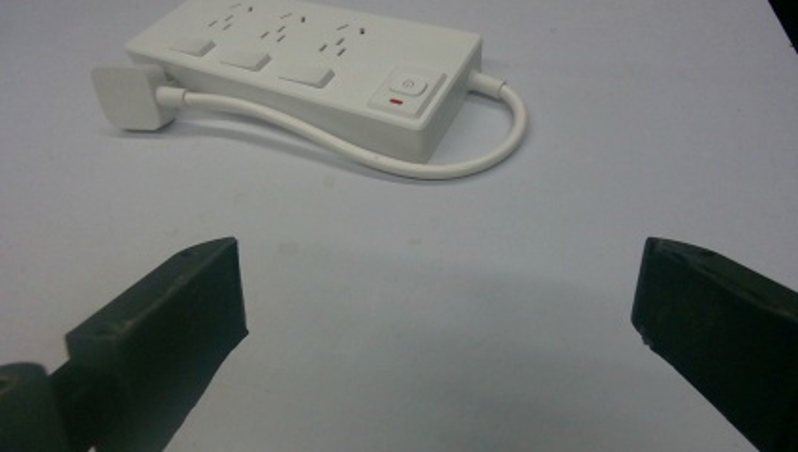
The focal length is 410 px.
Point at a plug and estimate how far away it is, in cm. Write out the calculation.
Pixel: (128, 83)
Edges: (132, 67), (135, 129)
Apparent size = sqrt((135 - 132)^2 + (129 - 67)^2) = 62 px
Actual size ≈ 3.5 cm
Distance from the camera = focal length * actual size / apparent size = 410 * 3.5 / 62 = 23.1 cm
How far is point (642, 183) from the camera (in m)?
0.194
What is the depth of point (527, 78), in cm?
24.3
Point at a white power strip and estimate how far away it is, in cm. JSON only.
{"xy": [362, 80], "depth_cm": 21.4}
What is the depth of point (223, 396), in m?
0.151
